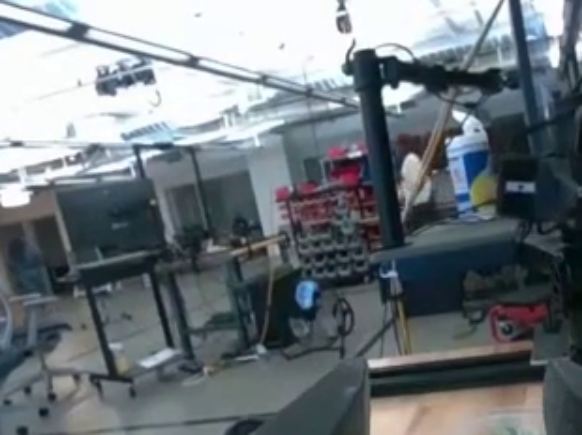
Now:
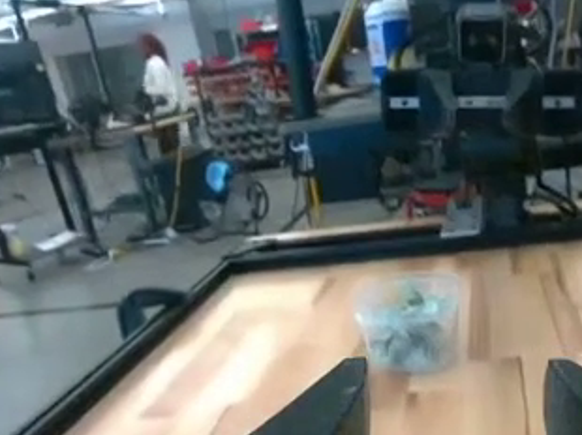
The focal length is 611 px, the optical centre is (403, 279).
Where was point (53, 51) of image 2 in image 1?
[164, 185]
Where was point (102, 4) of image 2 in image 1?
[207, 143]
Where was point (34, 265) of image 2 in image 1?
[136, 381]
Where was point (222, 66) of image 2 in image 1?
[311, 191]
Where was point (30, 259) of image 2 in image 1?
[133, 376]
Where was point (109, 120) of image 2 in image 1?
[209, 245]
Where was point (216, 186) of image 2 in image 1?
[305, 305]
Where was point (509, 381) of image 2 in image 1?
out of view
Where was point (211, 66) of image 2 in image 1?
[301, 192]
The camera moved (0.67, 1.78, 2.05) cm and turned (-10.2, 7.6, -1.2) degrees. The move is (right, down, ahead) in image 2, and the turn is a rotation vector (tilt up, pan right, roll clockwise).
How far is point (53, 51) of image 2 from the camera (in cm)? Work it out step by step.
Same point in image 1: (164, 185)
Lens distortion: small
Corrected for the turn = (164, 185) rotated by (10.2, -7.6, 1.2) degrees = (54, 52)
Disparity in x = 54 − 53 = 1 px, too small to triangulate
Depth by eye ≈ 336.9 cm
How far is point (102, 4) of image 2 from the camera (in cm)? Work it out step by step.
Same point in image 1: (207, 143)
Lens distortion: small
Corrected for the turn = (207, 143) rotated by (10.2, -7.6, 1.2) degrees = (102, 6)
Disparity in y = 6 − 4 = 2 px, too small to triangulate
Depth by eye ≈ 329.3 cm
